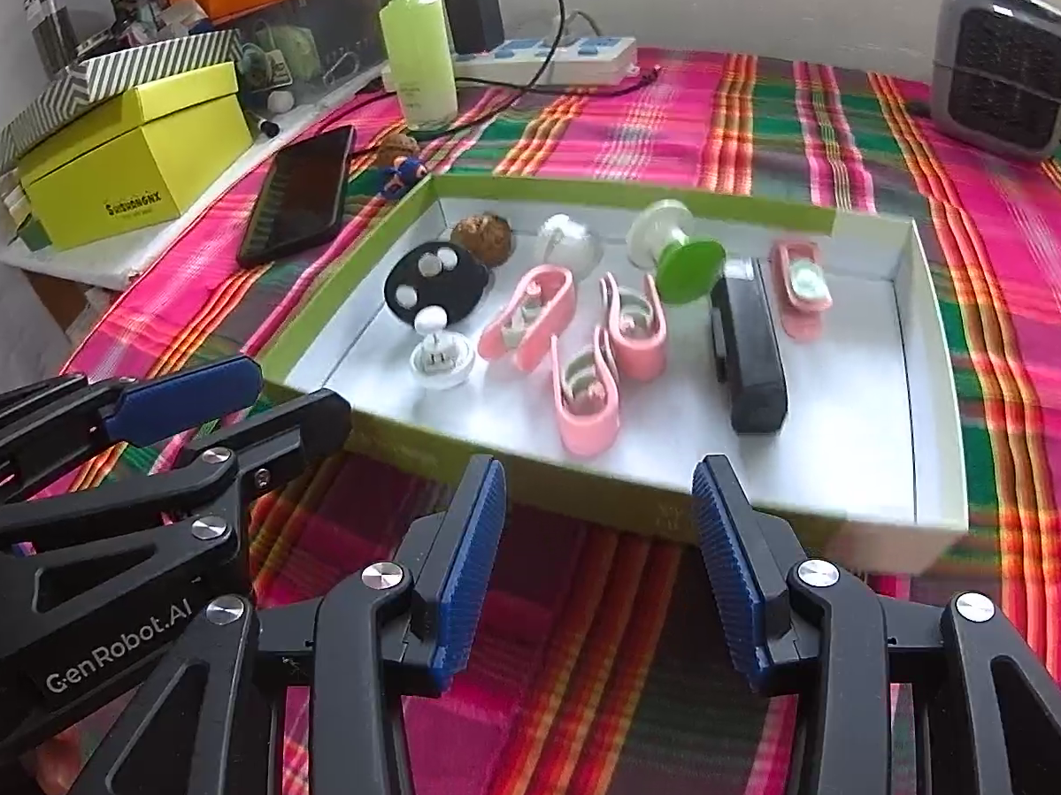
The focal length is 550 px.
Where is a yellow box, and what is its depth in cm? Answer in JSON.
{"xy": [177, 157], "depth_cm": 36.5}
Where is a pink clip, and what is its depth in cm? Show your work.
Location: (541, 309)
Edges: (506, 352), (568, 270)
Span in the image = sqrt((568 - 506)^2 + (352 - 270)^2) = 103 px
Real span: about 4.4 cm
Depth = focal length * real span / span in the image = 550 * 4.4 / 103 = 23.5 cm
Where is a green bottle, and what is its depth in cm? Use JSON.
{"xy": [412, 22], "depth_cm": 34.6}
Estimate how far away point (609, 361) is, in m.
0.194
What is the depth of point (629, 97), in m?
0.413
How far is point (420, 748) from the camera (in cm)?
11.8
